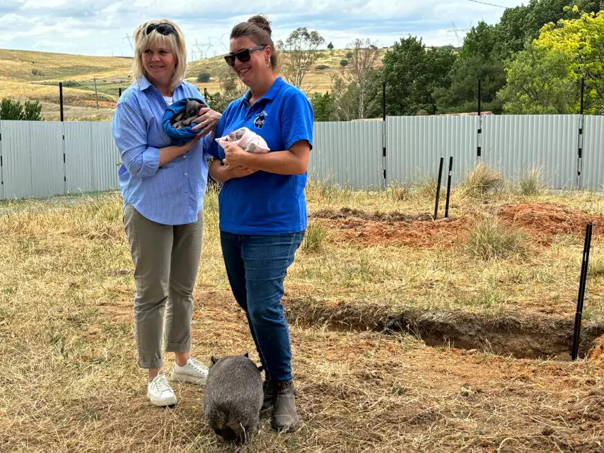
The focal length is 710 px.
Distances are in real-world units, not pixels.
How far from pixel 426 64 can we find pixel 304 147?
108 ft

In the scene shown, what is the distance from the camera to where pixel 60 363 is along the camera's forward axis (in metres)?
4.14

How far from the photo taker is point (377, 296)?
5645 mm

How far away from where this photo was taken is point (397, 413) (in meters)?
3.36

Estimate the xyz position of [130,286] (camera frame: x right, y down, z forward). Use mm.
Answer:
(-1451, 506, 6113)

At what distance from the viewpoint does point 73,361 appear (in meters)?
4.17

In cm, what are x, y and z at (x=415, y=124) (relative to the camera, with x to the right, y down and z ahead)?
(243, -218, 1505)

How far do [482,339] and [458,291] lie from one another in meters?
0.90

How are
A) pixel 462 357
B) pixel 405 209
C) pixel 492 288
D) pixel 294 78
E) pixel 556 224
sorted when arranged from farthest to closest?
pixel 294 78, pixel 405 209, pixel 556 224, pixel 492 288, pixel 462 357

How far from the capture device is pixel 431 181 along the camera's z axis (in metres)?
11.8

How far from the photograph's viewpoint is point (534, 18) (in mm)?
36853

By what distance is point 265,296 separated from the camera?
2.96 metres

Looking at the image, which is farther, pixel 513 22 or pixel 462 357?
pixel 513 22

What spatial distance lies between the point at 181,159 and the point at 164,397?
1.13m

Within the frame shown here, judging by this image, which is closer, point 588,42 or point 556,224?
point 556,224

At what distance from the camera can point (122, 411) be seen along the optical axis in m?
3.44

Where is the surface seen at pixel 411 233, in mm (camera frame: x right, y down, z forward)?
(1283, 84, 8299)

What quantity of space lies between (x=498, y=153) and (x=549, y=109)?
7.79 meters

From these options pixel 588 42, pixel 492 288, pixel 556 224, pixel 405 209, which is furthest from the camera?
pixel 588 42

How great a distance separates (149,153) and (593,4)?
36815 mm

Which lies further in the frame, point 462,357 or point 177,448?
point 462,357

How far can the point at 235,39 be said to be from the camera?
2847 millimetres

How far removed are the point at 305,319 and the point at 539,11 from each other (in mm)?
36288
